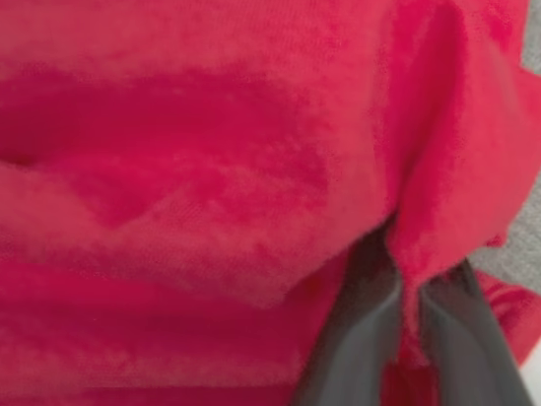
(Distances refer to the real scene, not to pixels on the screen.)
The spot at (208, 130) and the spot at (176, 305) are 3.3cm apart.
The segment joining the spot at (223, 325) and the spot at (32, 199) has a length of 3.9cm.
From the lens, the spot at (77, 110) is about 9.2cm away.
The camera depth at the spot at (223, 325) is 9.6cm.
